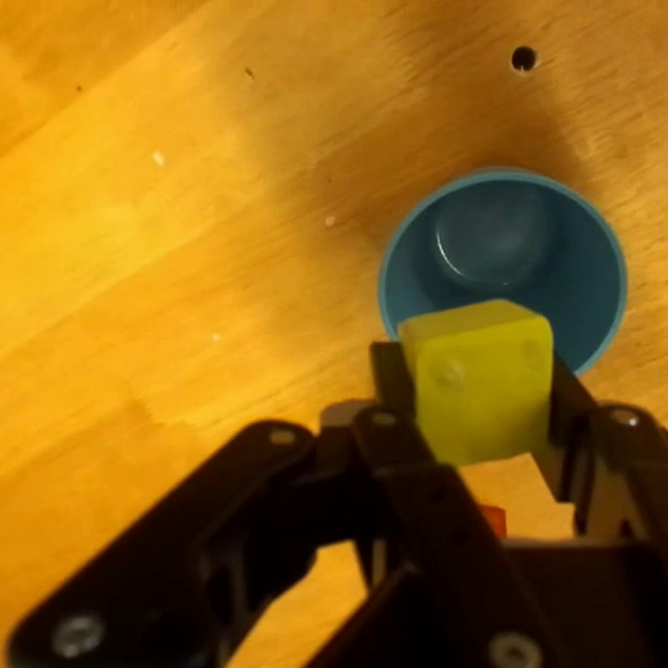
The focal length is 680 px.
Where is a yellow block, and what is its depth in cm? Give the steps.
Location: (481, 398)
Endpoints: (470, 305), (499, 460)
Apparent size = √((499 - 470)² + (460 - 305)²) = 158 px
Actual size ≈ 3.4 cm
Distance = focal length · actual size / apparent size = 680 · 3.4 / 158 = 14.6 cm
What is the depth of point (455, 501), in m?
0.10
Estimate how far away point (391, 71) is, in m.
0.29
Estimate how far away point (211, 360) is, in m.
0.36
